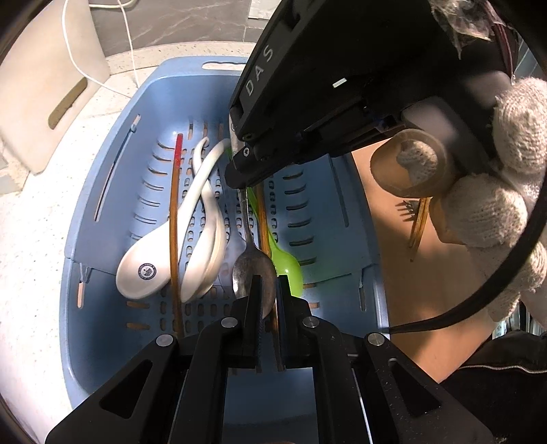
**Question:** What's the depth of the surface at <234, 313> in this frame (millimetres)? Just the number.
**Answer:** 87

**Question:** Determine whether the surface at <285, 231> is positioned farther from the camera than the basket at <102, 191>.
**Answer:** yep

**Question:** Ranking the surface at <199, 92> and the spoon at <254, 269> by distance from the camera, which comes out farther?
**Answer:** surface at <199, 92>

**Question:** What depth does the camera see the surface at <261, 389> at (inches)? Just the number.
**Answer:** 4.8

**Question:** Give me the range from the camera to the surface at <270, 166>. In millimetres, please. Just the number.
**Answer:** 120

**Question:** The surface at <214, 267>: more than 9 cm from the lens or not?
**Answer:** yep

